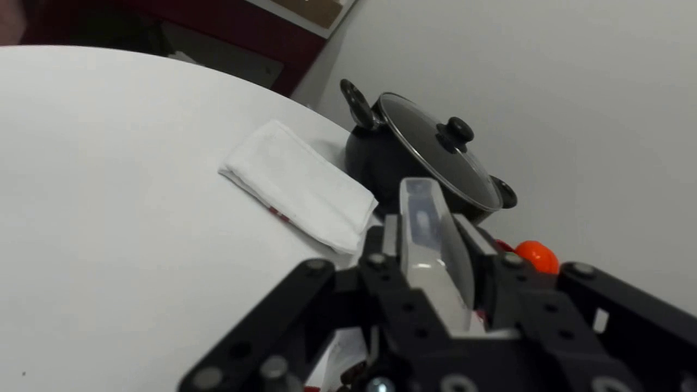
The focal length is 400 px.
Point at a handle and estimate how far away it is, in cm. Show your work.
Position in the image: (359, 106)
Edge pixels: (346, 79), (369, 129)
Apparent size = sqrt((369 - 346)^2 + (129 - 79)^2) = 55 px
Real size ≈ 7.3 cm
Distance = focal length * real size / apparent size = 400 * 7.3 / 55 = 53.1 cm
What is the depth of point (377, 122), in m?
0.527
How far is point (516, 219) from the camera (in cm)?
87.6
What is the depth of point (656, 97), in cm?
70.6
